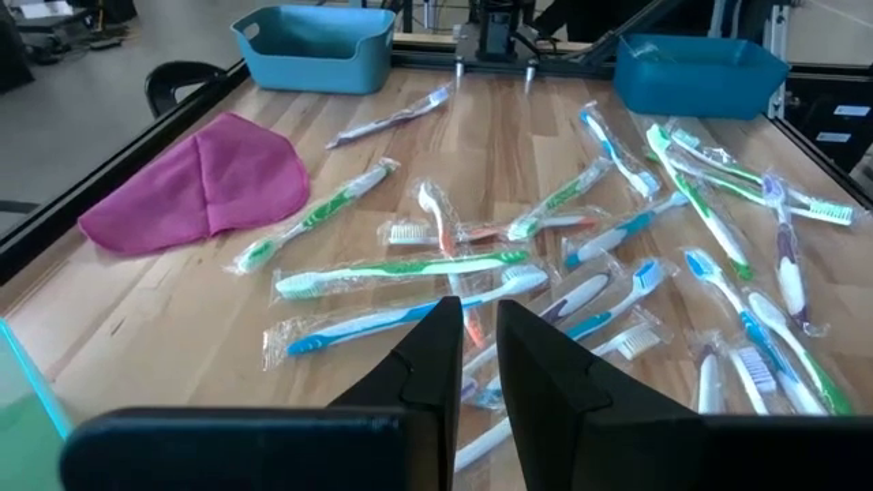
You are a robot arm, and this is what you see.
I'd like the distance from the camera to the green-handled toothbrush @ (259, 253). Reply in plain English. I'd say 34.6cm.
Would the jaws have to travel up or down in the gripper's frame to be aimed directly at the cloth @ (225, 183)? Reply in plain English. Move the gripper down.
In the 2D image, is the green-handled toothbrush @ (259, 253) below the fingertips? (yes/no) No.
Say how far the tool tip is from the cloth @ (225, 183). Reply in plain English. The cloth @ (225, 183) is 37.9cm away.
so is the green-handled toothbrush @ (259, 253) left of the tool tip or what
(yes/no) Yes.
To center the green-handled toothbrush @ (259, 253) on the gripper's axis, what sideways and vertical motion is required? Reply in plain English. Move the gripper 15.2cm left and 6.6cm down.
